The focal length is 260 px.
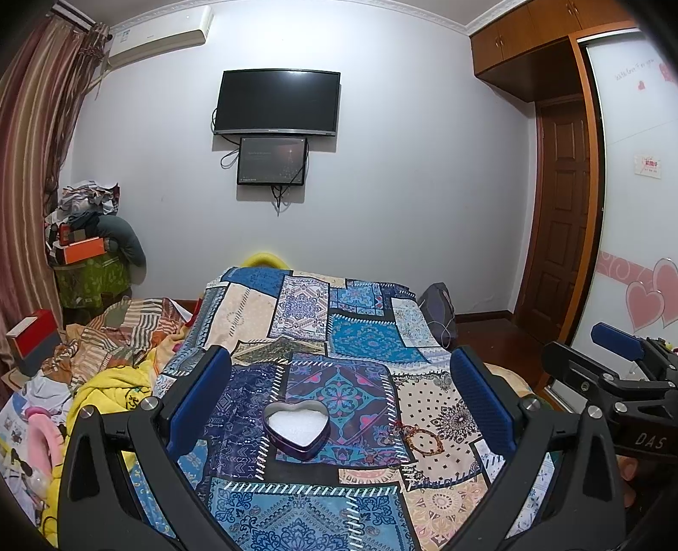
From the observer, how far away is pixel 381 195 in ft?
5.152

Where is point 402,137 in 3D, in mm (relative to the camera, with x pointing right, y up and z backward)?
(403, 882, -1474)

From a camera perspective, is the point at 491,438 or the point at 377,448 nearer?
the point at 491,438

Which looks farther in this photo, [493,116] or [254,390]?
[493,116]

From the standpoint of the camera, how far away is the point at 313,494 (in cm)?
23.1

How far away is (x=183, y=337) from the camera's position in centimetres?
67.0

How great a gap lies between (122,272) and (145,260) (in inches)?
7.76

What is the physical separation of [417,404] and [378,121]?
1565 mm

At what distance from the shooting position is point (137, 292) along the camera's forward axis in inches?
57.66

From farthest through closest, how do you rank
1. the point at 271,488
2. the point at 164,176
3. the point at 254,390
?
the point at 164,176
the point at 254,390
the point at 271,488

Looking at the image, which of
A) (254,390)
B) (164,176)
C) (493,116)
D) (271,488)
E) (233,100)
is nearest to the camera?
(271,488)

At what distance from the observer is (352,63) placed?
1273mm

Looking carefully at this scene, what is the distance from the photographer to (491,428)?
71 millimetres

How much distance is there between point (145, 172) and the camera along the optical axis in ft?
4.132

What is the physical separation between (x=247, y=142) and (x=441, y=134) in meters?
1.254

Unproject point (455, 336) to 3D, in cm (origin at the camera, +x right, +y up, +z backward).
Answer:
(73.5, -38.6, -152.2)

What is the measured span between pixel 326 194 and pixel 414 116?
0.800 metres

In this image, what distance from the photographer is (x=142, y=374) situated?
440 mm

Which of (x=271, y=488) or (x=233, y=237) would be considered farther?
(x=233, y=237)

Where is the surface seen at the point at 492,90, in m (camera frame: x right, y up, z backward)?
(1.231, 1.483, -1.440)

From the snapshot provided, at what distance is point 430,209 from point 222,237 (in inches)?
53.40

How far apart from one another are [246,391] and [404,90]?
1.815 metres

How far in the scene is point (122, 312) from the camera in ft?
2.814
